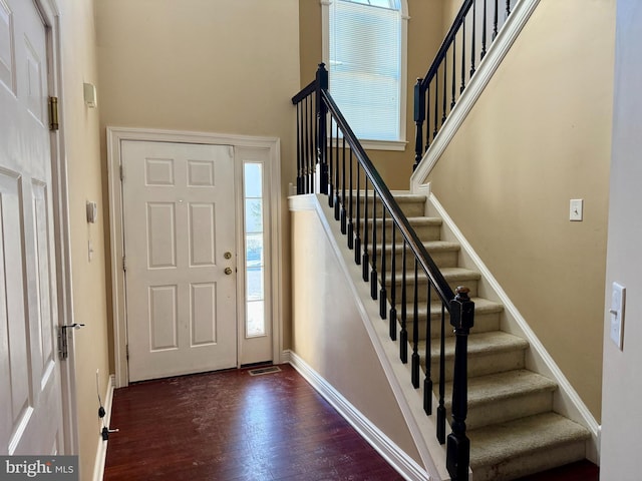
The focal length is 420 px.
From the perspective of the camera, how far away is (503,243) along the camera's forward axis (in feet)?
9.55

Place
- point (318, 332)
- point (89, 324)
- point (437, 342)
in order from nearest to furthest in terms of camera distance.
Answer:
point (89, 324) < point (437, 342) < point (318, 332)

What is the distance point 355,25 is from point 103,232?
3.36 meters

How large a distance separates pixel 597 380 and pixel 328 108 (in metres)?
2.44

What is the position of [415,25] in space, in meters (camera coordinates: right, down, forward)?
(1.09, -2.48, 4.84)

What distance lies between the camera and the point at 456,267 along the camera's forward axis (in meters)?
3.29

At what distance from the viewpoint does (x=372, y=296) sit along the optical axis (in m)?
2.61

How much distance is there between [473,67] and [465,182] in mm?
870

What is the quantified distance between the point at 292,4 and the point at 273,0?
181 mm

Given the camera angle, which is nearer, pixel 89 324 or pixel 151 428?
pixel 89 324

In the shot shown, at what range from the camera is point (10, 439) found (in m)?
0.89

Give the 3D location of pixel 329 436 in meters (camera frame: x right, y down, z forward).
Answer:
(0.05, 1.21, 2.59)

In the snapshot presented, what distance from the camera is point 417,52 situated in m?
4.89

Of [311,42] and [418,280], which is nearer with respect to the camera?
[418,280]

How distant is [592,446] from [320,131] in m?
2.67

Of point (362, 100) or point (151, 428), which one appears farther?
point (362, 100)

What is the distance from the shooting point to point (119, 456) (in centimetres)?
239

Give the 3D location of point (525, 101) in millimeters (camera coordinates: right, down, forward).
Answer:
(1325, -902, 2729)

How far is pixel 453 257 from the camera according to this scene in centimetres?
330

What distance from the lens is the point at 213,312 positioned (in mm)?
3621

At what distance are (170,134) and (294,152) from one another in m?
1.07

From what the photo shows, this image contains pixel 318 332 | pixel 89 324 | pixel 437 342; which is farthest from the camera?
pixel 318 332

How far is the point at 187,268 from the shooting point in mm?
3523
